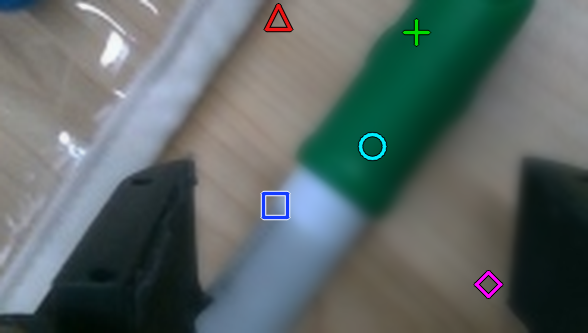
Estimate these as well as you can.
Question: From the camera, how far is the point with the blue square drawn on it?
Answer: Roughly 11 cm

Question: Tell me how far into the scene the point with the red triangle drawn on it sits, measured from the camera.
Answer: Roughly 12 cm

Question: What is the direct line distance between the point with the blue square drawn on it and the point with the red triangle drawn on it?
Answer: Roughly 4 cm

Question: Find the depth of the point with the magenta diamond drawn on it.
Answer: Roughly 11 cm

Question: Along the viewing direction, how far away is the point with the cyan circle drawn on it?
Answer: Roughly 10 cm

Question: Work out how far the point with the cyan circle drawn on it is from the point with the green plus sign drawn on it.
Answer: Roughly 2 cm

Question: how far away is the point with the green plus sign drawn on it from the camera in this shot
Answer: Roughly 10 cm

